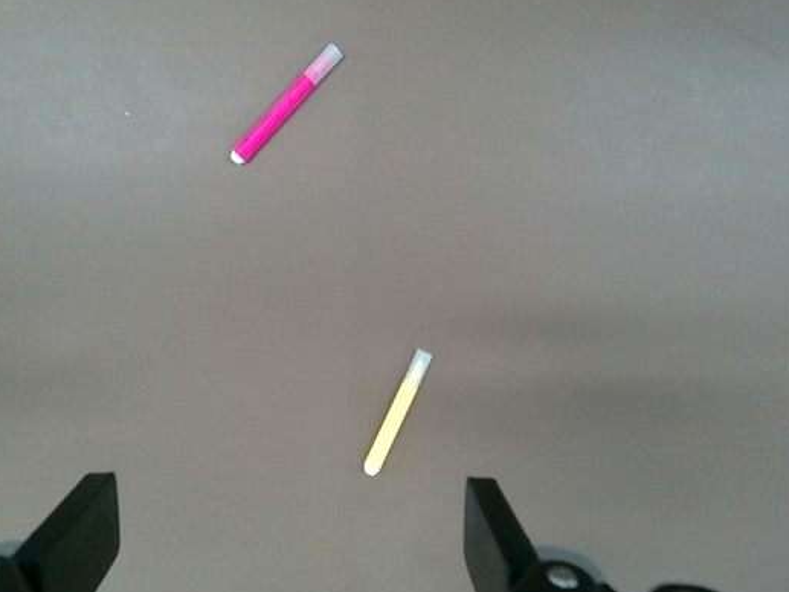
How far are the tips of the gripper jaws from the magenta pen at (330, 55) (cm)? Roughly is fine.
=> 44
